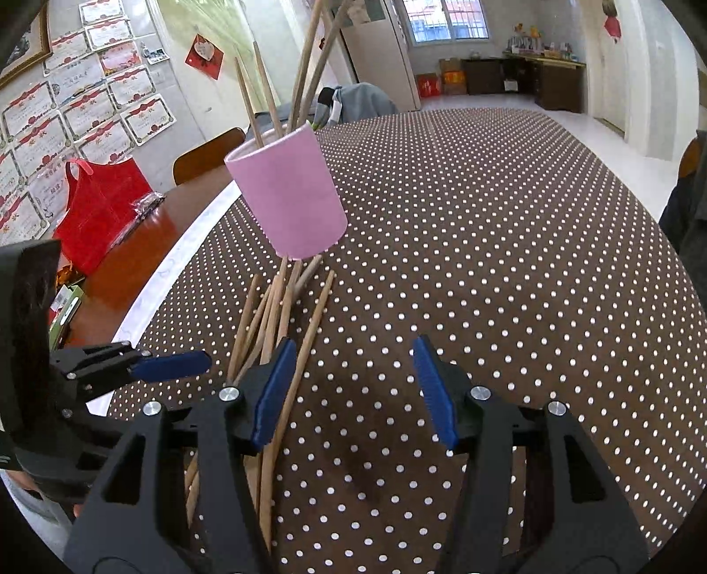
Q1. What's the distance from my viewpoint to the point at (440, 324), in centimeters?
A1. Close to 16.5 centimeters.

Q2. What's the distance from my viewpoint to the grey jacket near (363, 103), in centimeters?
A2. Close to 60.7 centimeters.

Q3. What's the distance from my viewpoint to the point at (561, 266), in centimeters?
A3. Close to 16.2 centimeters.

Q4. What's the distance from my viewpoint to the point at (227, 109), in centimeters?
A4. Close to 150.3 centimeters.

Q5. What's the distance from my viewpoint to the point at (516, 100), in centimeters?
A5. Close to 281.4 centimeters.

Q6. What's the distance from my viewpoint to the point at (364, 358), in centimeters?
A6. Close to 16.3 centimeters.

